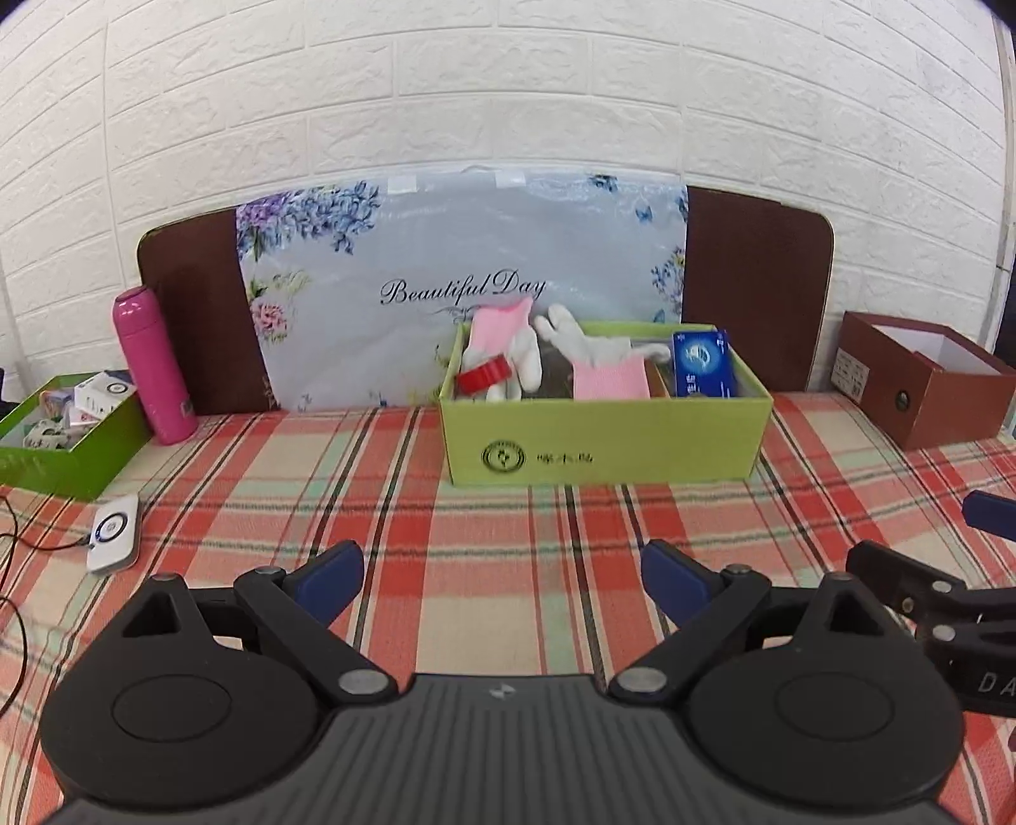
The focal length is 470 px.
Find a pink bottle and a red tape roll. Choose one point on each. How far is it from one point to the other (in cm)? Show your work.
Pink bottle: pixel (153, 365), depth ≈ 44.1 cm
Red tape roll: pixel (484, 375), depth ≈ 39.0 cm
Offset in the image plane ≈ 39.6 cm
Depth offset = 44.1 - 39.0 = 5.1 cm
Total distance = √(offset in the image plane² + depth offset²) = √(39.6² + 5.1²) = 39.9 cm
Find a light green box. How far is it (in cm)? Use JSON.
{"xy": [604, 445], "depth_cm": 38.2}
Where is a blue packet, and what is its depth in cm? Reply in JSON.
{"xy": [702, 365], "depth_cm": 42.2}
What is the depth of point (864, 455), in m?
0.415
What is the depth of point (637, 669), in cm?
6.2
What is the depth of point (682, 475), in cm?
40.1
